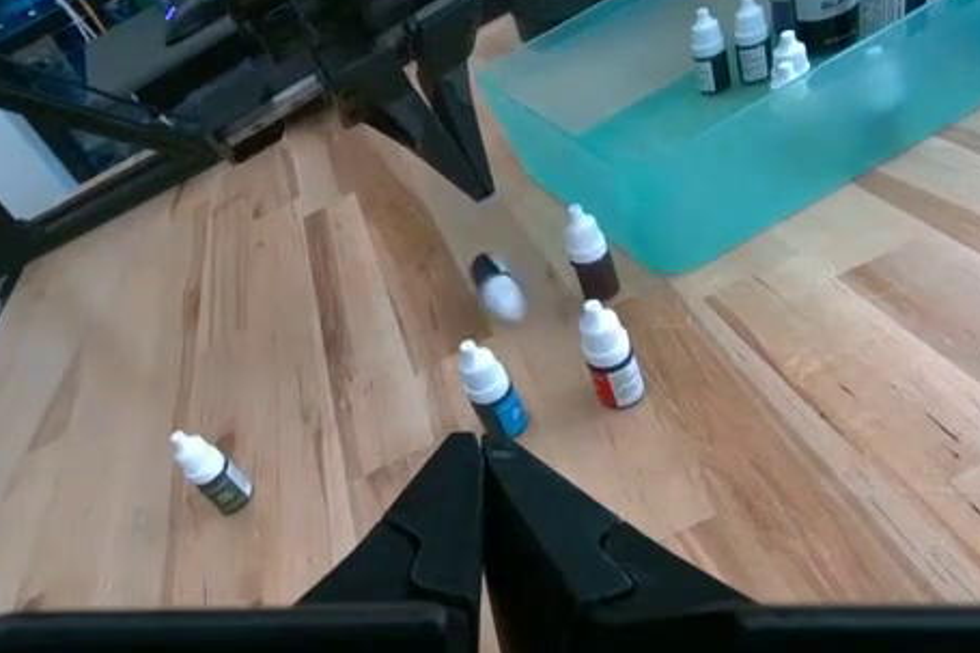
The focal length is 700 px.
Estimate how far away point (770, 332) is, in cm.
27.6
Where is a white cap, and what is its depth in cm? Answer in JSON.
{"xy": [606, 339], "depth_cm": 26.1}
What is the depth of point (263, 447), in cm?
35.4
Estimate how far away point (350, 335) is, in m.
0.396
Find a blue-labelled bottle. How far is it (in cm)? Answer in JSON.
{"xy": [490, 391], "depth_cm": 27.4}
